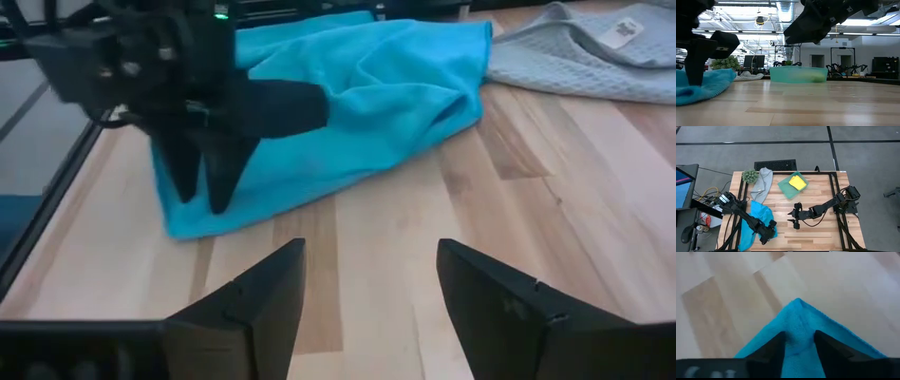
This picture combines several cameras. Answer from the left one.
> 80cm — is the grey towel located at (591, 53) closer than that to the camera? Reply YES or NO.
YES
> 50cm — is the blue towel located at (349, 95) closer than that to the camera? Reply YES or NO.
YES
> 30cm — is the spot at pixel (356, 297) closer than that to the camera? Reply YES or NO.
YES
